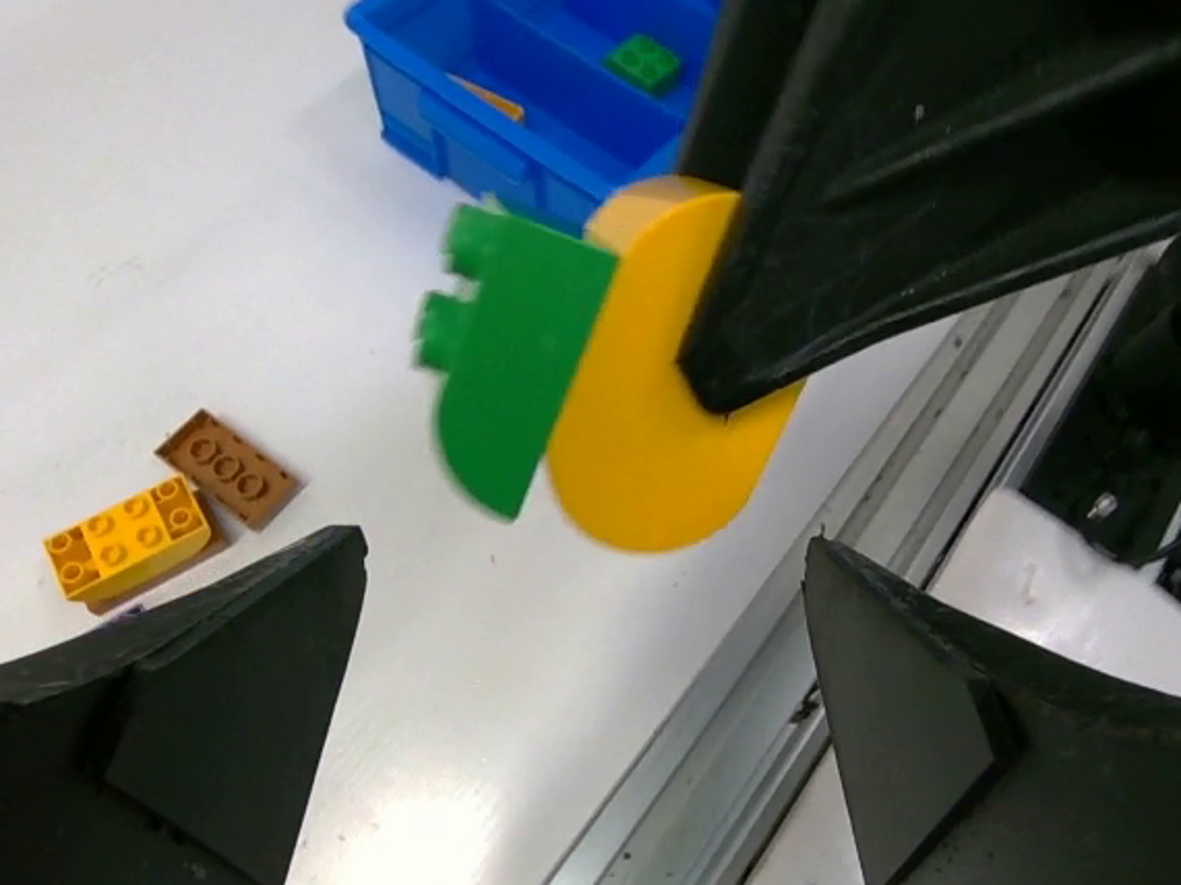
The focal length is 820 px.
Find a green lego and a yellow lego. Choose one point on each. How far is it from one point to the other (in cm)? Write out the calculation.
Green lego: at (503, 340), depth ~ 11.9 cm
Yellow lego: at (145, 536), depth ~ 35.3 cm
Gap across the image ~ 19.5 cm
Depth gap = 35.3 - 11.9 = 23.4 cm
Total distance = sqrt(gap across the image**2 + depth gap**2) = sqrt(19.5**2 + 23.4**2) = 30.5 cm
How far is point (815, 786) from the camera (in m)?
0.35
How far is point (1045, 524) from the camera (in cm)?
40.6
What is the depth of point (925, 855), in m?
0.09
